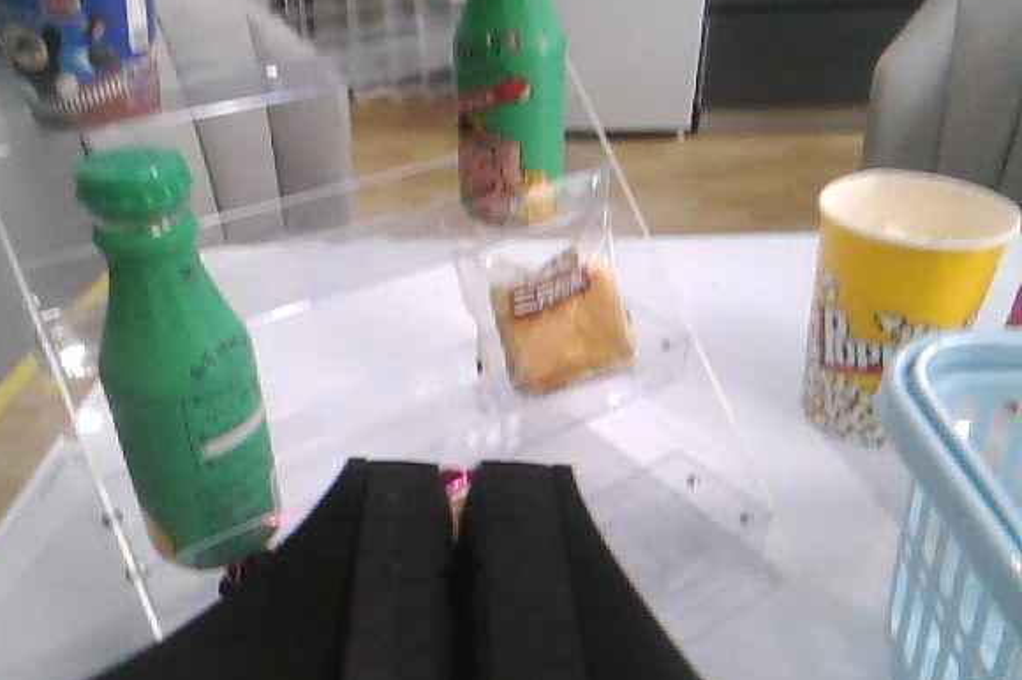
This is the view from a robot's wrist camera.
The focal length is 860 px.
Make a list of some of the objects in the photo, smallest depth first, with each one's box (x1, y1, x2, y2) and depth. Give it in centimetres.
green bottle: [78, 146, 278, 567]; 35.9 cm
clear snack packet: [456, 190, 634, 395]; 49.5 cm
yellow paper cup: [804, 169, 1020, 444]; 53.2 cm

